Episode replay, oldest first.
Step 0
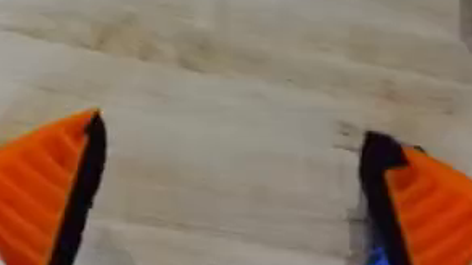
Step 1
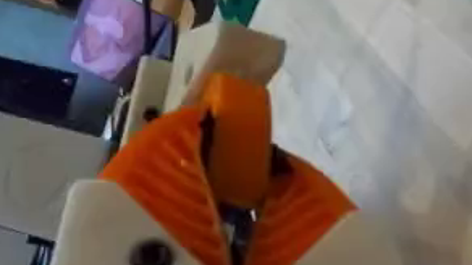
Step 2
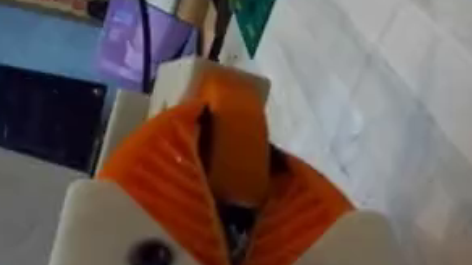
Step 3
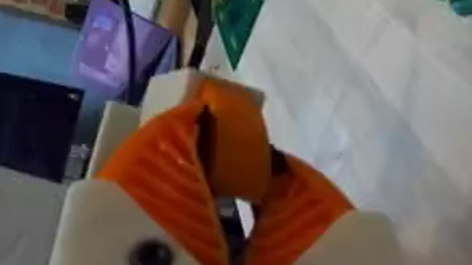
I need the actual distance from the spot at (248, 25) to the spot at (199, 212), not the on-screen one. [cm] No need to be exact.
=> 58 centimetres.
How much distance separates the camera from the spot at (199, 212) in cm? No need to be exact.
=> 16 centimetres.
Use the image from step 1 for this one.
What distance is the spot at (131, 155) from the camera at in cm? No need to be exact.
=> 17 centimetres.
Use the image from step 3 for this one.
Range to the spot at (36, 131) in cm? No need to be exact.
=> 197 centimetres.
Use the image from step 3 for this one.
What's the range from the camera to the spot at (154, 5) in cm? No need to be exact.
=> 208 centimetres.
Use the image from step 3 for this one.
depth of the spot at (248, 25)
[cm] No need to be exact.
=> 72 centimetres.
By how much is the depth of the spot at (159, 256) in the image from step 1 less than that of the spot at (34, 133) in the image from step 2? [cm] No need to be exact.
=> 185 centimetres.
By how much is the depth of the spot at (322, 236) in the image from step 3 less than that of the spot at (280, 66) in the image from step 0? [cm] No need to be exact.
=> 35 centimetres.
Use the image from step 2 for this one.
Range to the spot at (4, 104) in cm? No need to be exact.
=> 194 centimetres.
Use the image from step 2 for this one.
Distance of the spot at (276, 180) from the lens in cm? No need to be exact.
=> 18 centimetres.
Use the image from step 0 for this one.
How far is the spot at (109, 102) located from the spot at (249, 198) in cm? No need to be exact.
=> 13 centimetres.
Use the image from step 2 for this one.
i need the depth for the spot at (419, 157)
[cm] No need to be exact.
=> 37 centimetres.
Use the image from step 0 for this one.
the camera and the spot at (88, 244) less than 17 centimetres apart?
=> No.
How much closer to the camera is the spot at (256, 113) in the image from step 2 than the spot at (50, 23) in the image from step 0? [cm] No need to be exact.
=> 30 centimetres.
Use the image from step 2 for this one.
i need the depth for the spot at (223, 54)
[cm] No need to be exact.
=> 88 centimetres.
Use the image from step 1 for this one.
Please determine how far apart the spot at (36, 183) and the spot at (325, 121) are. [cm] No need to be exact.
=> 28 centimetres.
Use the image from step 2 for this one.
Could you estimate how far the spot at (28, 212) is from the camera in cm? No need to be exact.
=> 28 centimetres.
